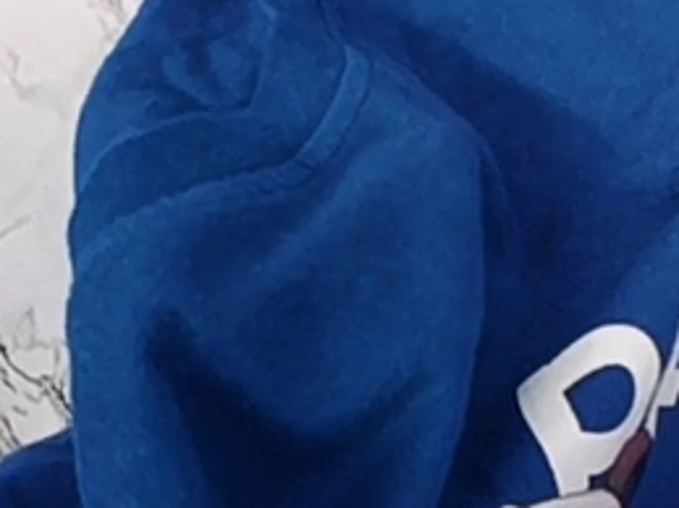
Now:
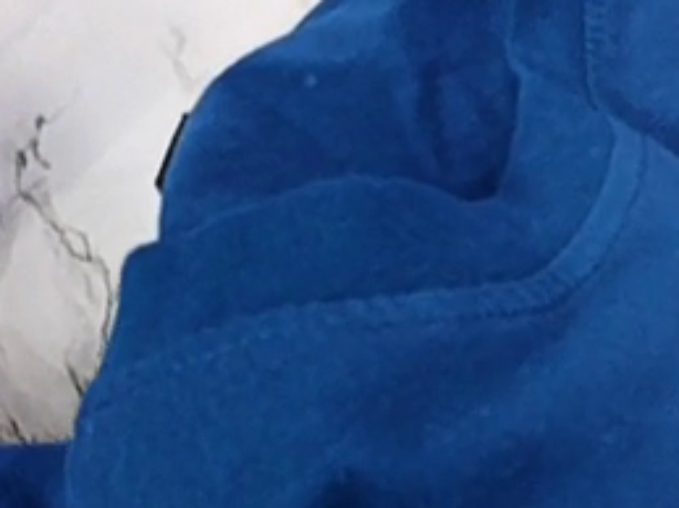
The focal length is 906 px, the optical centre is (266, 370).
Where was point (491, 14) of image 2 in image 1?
[209, 3]
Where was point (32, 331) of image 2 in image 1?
out of view
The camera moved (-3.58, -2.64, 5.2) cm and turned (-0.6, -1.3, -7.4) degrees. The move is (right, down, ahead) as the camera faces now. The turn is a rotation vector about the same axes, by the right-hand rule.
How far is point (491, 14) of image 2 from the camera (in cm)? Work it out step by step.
In image 1: (209, 3)
Lens distortion: too large to triangulate
Depth ~ 14.3 cm
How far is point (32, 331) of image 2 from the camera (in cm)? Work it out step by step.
In image 1: out of view, so can't triangulate
Depth ~ 19.3 cm
